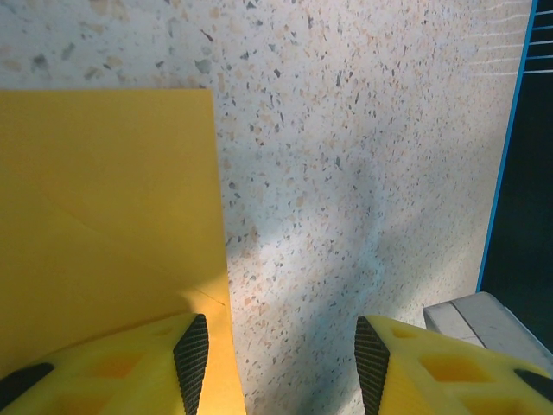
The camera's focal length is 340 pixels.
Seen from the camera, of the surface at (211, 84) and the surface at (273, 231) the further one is the surface at (273, 231).
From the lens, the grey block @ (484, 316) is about 10.7 cm away.
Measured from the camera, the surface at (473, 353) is 6.7 cm away.
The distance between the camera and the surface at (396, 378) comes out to 6.3 cm.
